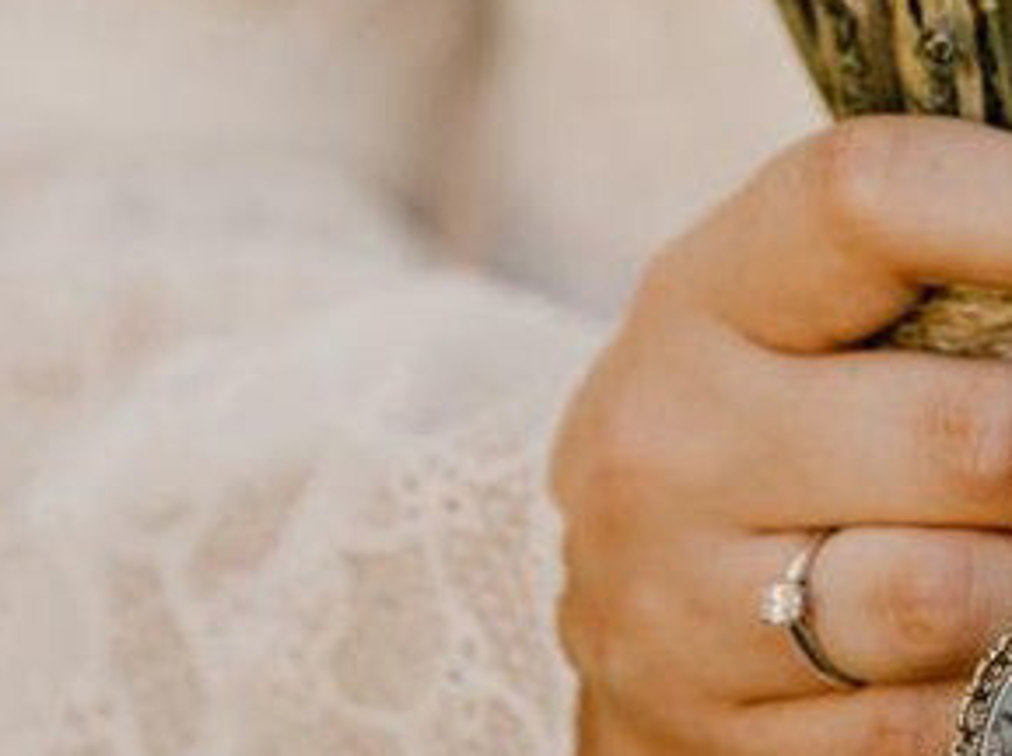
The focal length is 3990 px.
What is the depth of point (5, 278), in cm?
56.1
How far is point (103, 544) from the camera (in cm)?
52.2
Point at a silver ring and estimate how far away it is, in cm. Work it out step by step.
Position in the image: (800, 614)
Endpoints: (789, 565), (828, 684)
Apparent size = sqrt((828 - 789)^2 + (684 - 565)^2) = 125 px
Physical size ≈ 1.5 cm
Distance from the camera = focal length * physical size / apparent size = 3990 * 1.5 / 125 = 47.9 cm
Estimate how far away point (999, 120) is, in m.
0.453
